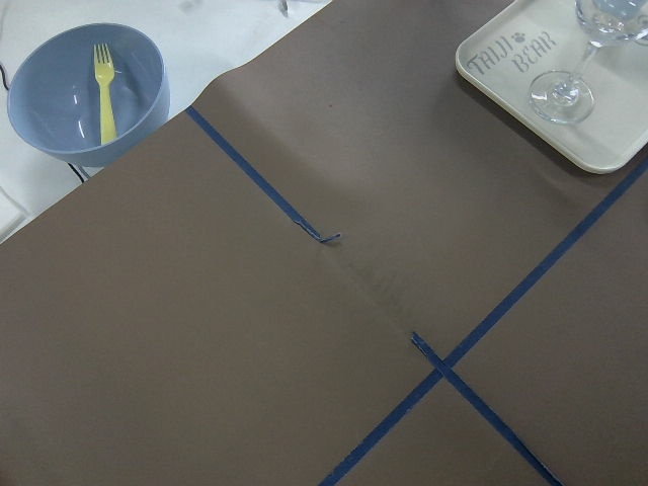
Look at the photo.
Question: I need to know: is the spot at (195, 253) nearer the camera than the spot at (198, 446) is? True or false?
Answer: false

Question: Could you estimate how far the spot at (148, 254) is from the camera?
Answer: 19 inches

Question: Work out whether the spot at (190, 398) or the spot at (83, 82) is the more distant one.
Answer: the spot at (83, 82)

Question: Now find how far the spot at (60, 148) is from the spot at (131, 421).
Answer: 14 inches

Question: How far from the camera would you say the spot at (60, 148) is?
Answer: 23 inches

